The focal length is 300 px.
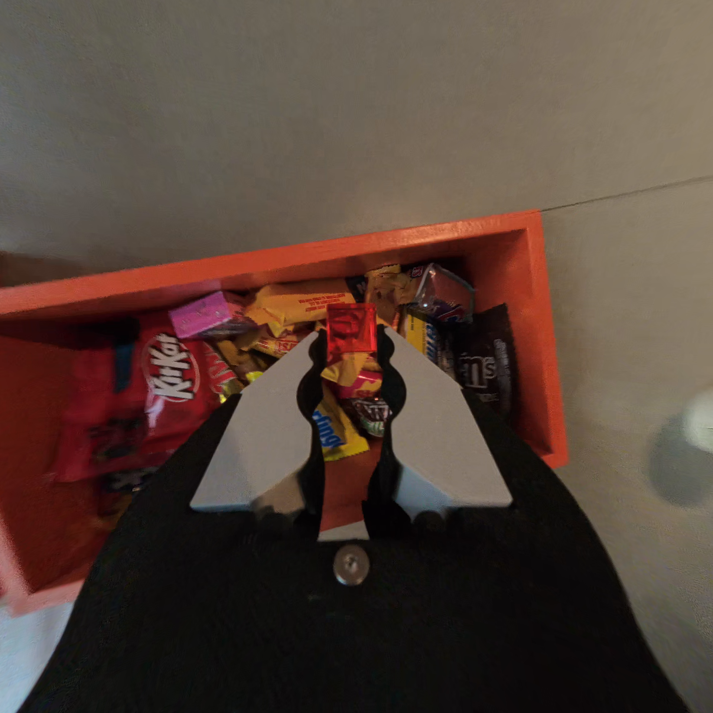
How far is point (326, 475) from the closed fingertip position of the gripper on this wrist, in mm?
84

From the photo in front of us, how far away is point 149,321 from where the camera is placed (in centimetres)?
16.5

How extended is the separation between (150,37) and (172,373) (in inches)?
8.64

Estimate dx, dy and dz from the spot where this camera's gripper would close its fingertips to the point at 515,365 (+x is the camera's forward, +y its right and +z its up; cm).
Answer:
(1.0, 8.9, -1.8)

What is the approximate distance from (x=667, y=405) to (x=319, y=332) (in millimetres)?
347

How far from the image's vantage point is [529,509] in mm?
62

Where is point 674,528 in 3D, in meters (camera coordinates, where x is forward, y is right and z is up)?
(0.291, 0.310, -0.168)

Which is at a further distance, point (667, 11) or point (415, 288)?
point (667, 11)

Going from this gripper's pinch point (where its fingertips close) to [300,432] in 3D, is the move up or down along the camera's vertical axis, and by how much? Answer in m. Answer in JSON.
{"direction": "down", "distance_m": 0.033}

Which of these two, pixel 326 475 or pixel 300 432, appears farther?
pixel 326 475

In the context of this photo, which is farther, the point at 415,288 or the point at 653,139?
the point at 653,139

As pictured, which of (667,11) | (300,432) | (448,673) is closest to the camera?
(448,673)

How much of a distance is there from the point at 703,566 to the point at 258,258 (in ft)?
1.62

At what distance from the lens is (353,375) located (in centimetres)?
17.7

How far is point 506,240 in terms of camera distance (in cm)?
14.9

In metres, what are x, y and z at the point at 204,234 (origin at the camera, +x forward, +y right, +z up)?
(0.209, -0.106, 0.085)

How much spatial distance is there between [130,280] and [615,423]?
1.214ft

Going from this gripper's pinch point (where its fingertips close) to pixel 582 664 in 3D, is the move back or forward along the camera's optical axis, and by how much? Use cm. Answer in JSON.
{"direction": "back", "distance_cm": 11.3}

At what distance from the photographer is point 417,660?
0.133 ft

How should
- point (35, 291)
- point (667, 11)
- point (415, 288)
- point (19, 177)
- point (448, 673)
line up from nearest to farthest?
1. point (448, 673)
2. point (35, 291)
3. point (415, 288)
4. point (19, 177)
5. point (667, 11)

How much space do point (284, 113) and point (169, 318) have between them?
16.4 centimetres

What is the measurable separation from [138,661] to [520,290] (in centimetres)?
17.2

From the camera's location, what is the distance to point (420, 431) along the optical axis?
80 millimetres

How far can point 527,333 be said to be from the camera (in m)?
0.15

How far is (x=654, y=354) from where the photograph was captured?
27.3 cm

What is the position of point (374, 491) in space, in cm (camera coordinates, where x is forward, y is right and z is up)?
(14.4, 0.8, -6.5)

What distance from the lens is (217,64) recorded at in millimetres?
199
